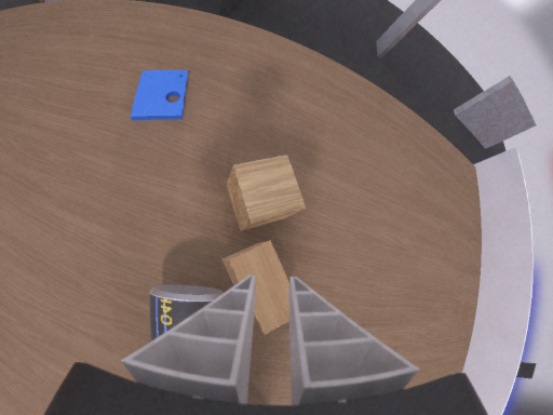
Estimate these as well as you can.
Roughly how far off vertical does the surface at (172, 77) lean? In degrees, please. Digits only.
90
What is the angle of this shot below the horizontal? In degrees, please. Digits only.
67
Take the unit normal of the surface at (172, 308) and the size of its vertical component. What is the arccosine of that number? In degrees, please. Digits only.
18
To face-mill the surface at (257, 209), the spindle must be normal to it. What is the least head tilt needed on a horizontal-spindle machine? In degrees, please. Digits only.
90
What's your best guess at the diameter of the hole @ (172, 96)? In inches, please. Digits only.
0.8
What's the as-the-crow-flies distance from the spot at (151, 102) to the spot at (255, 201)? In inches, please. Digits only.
7.8
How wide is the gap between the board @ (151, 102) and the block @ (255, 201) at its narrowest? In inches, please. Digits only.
4.2
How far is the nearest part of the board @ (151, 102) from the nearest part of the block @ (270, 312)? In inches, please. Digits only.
7.2
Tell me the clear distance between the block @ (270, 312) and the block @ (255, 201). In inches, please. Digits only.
0.8
